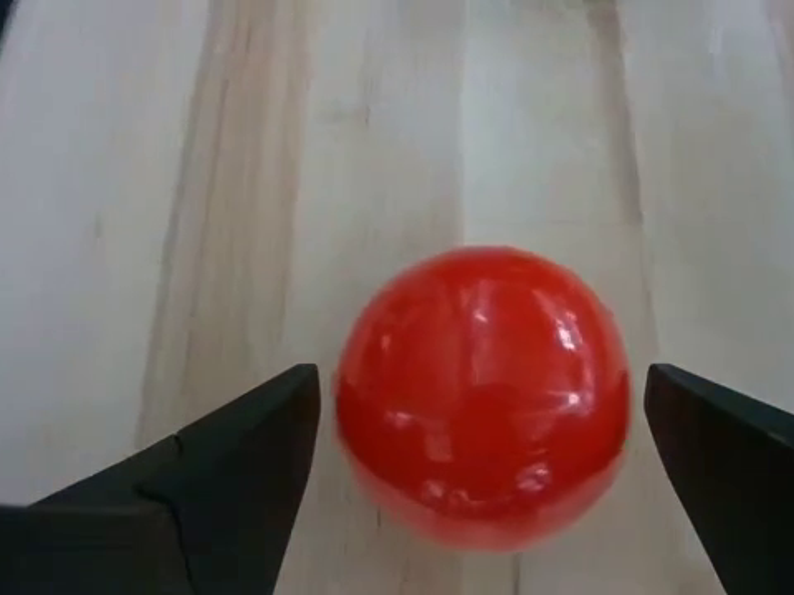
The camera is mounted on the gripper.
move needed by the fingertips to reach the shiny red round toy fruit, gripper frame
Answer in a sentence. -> 0.2 in left, 0.5 in up and 0.8 in back to get there.
